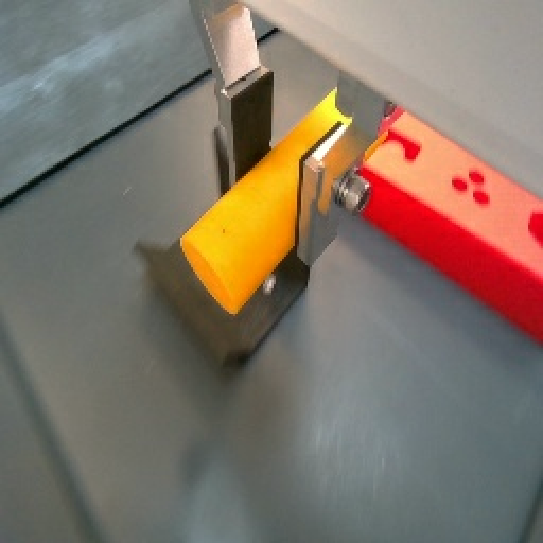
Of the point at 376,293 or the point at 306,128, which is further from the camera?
the point at 376,293

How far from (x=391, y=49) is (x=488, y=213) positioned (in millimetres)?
284

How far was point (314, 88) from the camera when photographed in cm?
46.6

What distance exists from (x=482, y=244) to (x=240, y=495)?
0.25 metres

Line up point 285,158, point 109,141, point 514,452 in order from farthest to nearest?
point 109,141 → point 514,452 → point 285,158

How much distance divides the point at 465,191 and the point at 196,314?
25.8cm

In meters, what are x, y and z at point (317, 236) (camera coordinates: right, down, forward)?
(0.021, -0.011, 0.134)

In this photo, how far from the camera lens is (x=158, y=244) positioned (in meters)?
0.34

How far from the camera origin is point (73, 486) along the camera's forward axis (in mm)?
240

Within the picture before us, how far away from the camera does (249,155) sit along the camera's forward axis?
155 millimetres

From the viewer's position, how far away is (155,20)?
0.44 meters

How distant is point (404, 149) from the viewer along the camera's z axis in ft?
1.13

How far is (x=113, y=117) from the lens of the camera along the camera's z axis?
41.3 centimetres

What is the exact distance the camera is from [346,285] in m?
0.32

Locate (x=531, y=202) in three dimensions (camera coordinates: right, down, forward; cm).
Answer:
(24.2, -4.7, 29.8)

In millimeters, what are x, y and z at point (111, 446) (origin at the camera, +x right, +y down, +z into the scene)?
(-118, 101, 252)

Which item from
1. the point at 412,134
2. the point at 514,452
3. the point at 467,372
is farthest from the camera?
the point at 412,134

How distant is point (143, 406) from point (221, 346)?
77mm

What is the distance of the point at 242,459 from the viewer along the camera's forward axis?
0.25 m

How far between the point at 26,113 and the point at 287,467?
1.299 feet

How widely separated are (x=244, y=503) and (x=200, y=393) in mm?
72

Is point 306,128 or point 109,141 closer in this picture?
point 306,128
